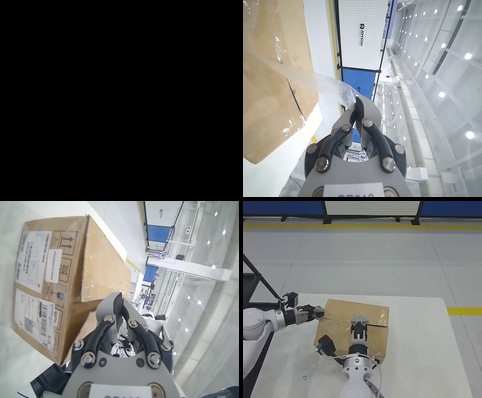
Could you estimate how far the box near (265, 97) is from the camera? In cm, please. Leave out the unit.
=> 14.5
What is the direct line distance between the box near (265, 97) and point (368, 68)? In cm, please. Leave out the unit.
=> 241.0
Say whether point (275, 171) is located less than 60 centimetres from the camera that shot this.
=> Yep.
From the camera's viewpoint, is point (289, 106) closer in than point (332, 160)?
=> Nope.
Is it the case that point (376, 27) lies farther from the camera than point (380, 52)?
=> Nope.
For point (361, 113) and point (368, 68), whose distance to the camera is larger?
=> point (368, 68)
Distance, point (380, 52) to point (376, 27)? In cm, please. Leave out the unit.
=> 52.9
